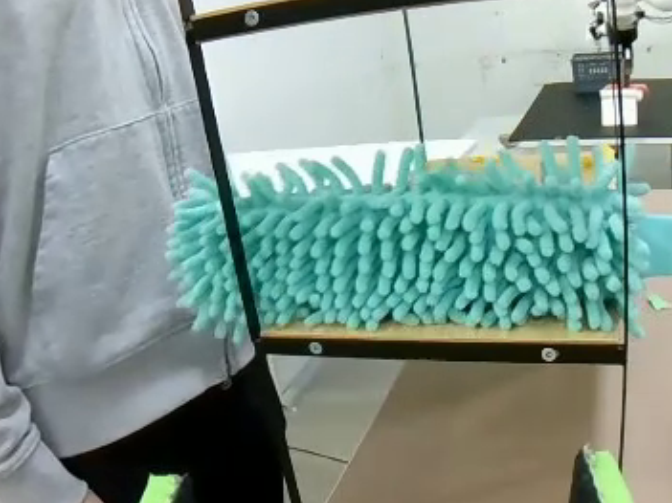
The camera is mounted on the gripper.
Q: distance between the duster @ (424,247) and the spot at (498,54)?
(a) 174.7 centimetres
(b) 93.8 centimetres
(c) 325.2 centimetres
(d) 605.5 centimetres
c
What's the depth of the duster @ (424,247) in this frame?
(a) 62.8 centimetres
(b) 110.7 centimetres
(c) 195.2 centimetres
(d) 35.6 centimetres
d
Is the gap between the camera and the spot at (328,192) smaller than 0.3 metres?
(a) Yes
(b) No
b
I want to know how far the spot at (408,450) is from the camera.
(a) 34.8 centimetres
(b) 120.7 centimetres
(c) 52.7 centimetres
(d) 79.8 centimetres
c
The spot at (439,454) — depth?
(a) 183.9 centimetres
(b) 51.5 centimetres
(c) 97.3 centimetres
b
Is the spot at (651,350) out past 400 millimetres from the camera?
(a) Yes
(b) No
a
